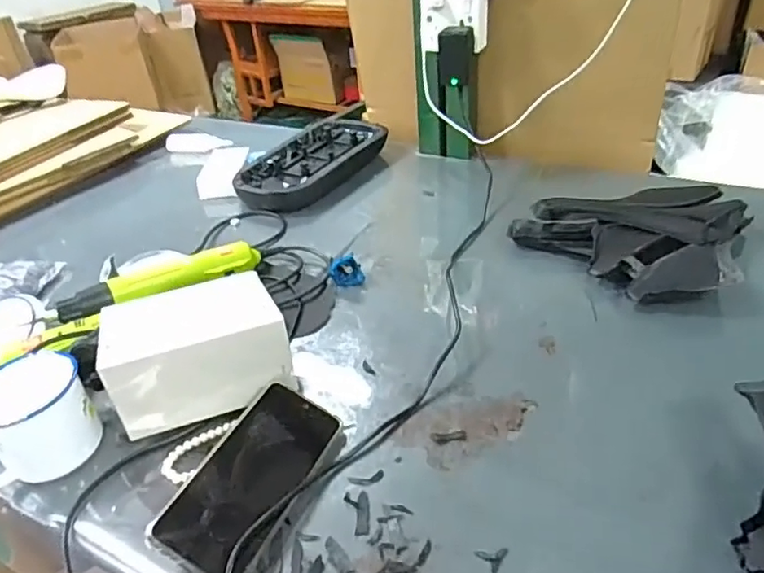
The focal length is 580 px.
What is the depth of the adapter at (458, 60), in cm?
83.2
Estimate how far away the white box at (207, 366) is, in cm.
55.1
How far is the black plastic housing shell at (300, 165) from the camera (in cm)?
98.0
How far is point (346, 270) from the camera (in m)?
0.694
